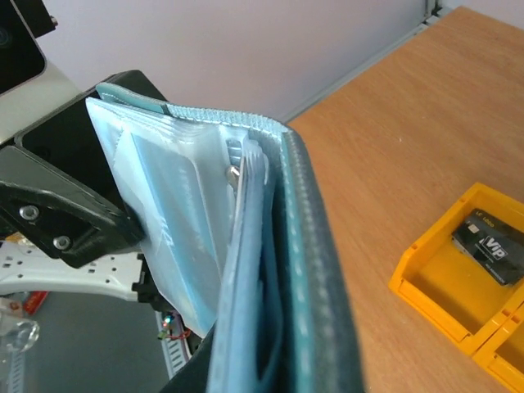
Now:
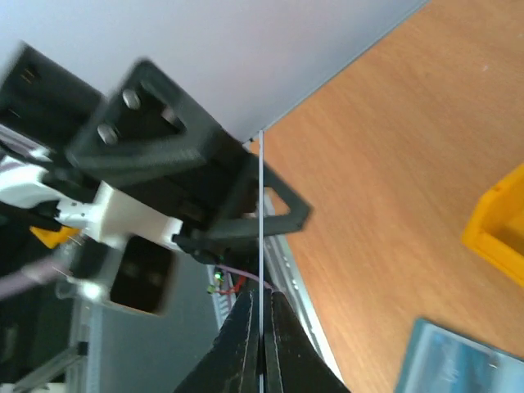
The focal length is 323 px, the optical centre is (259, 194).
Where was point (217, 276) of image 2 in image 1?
[167, 320]
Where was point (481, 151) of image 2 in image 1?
[400, 209]
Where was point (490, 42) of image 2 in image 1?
[403, 119]
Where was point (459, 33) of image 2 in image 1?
[380, 108]
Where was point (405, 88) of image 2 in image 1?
[339, 148]
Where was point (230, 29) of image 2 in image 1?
[185, 81]
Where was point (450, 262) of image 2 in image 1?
[379, 303]
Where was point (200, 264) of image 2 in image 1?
[146, 308]
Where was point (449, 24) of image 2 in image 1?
[372, 99]
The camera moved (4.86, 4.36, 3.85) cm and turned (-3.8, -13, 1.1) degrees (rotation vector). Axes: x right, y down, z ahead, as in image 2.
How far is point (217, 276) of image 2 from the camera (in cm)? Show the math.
Same point in image 1: (167, 320)
Lens distortion: small
With the camera's turn undone = (167, 320) rotated by (3.8, 13, -1.1) degrees = (246, 293)
Shift in x = 246 − 217 = 29 px
Pixels from centre = 246 − 259 = -13 px
Depth = (focal length × move right − pixels from centre × move ahead) / shift = (323 × 4.86 − (-13) × 3.85) / 29 = (1569.78 − (-50.05)) / 29 = 1619.83 / 29 = 55.9 cm
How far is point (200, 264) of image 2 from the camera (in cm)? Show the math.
Same point in image 1: (146, 308)
Lens distortion: small
With the camera's turn undone = (146, 308) rotated by (3.8, 13, -1.1) degrees = (227, 281)
Shift in x = 227 − 200 = 27 px
Pixels from centre = 227 − 259 = -32 px
Depth = (focal length × move right − pixels from centre × move ahead) / shift = (323 × 4.86 − (-32) × 3.85) / 27 = (1569.78 − (-123.2)) / 27 = 1692.98 / 27 = 62.7 cm
